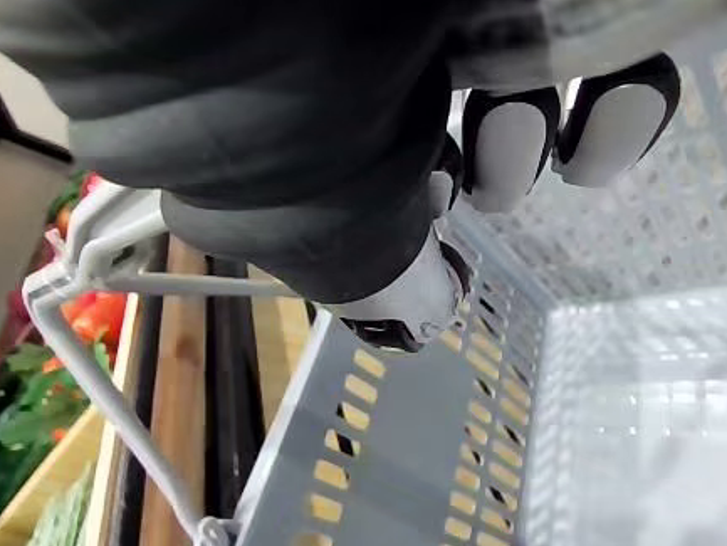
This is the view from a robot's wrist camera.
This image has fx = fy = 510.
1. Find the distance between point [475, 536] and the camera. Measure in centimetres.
Maybe 30.2 cm.
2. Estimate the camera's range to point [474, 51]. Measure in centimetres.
I'd say 6.3 cm.
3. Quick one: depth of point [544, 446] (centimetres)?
Point [544, 446] sits about 34.2 cm away.
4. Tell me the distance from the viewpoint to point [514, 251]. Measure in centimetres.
About 35.4 cm.
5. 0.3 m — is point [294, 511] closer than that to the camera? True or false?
true
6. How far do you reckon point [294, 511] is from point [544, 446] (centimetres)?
About 19.4 cm.
